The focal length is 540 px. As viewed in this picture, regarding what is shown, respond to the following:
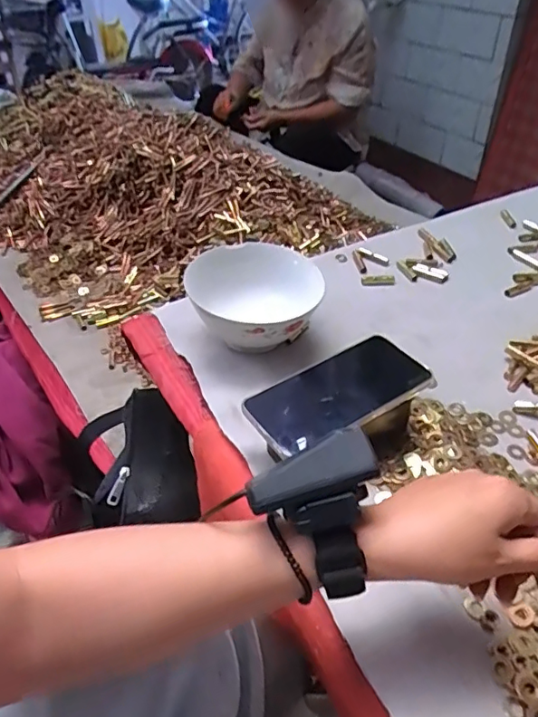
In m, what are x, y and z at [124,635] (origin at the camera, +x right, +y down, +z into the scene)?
(-0.072, 0.139, 0.271)

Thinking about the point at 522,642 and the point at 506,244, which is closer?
the point at 522,642

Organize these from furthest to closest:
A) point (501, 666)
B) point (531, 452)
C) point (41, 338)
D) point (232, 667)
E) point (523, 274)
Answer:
1. point (41, 338)
2. point (523, 274)
3. point (531, 452)
4. point (232, 667)
5. point (501, 666)

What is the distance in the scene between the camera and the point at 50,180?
1.234m

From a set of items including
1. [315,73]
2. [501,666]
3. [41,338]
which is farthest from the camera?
[315,73]

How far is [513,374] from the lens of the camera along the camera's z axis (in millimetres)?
575

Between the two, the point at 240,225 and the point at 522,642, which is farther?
the point at 240,225

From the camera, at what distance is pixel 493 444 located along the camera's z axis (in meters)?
0.503

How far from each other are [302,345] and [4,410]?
0.635 metres

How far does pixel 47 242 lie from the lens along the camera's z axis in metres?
1.161

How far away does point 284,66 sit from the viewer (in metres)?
1.970

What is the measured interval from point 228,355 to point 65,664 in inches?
14.16

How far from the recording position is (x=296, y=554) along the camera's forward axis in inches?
11.16

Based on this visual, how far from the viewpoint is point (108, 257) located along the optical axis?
1132mm

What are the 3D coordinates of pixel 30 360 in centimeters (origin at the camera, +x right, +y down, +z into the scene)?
(-40.7, 0.4, 92.3)

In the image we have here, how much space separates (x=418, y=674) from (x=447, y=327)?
39.7 cm

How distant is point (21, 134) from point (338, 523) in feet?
5.249

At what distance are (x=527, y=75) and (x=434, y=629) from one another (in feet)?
6.376

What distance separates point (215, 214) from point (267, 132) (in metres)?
1.081

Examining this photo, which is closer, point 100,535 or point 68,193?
point 100,535

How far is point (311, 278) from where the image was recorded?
586mm

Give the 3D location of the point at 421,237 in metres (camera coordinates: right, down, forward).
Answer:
(0.223, -0.176, 0.790)

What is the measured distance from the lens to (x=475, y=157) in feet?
6.492
